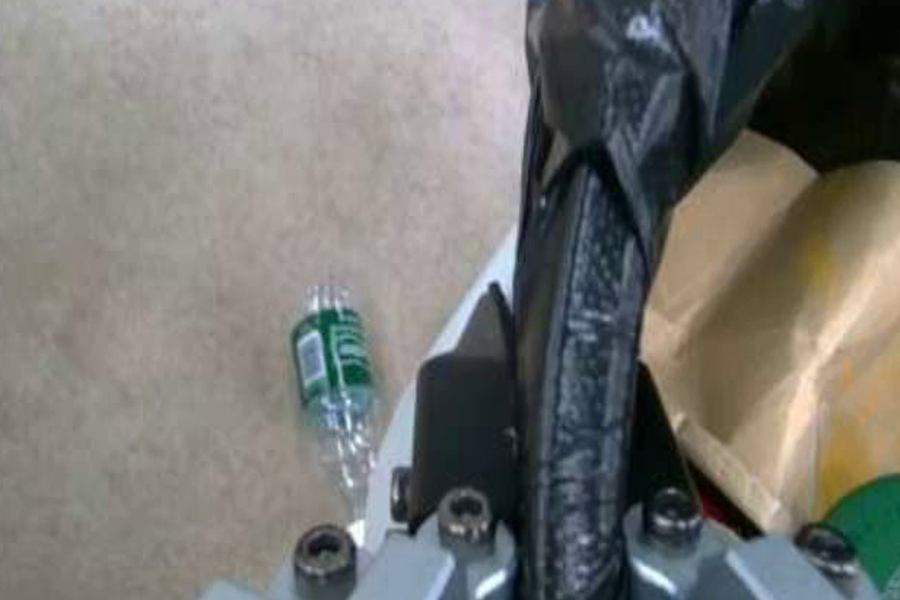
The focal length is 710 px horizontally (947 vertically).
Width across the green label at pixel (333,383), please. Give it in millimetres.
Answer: I'd say 58 mm.
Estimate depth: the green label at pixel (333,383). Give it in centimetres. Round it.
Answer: 56 cm or so.
